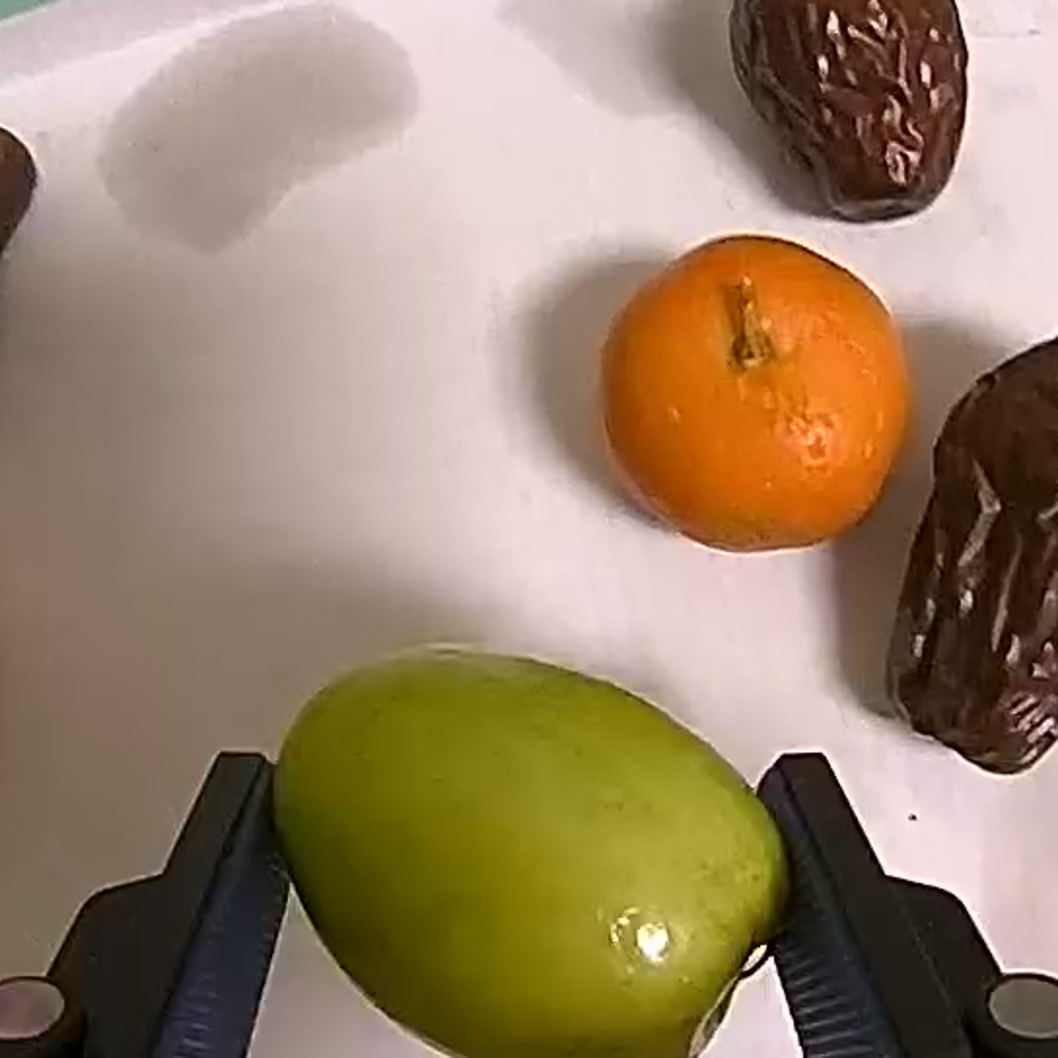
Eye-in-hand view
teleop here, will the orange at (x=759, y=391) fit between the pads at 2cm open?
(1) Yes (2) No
(2)

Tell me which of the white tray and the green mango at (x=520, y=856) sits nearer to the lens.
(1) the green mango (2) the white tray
(1)

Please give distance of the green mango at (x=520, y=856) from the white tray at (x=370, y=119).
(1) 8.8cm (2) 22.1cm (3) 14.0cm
(3)

